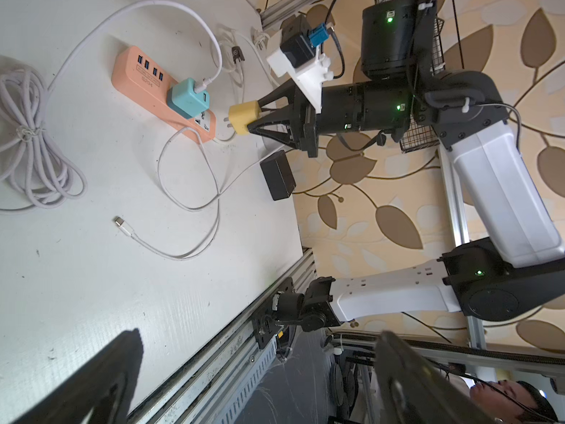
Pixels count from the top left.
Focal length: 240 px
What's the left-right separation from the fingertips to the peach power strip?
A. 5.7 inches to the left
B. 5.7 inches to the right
A
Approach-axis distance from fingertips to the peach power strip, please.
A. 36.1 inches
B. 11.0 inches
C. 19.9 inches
B
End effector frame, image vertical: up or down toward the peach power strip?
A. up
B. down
A
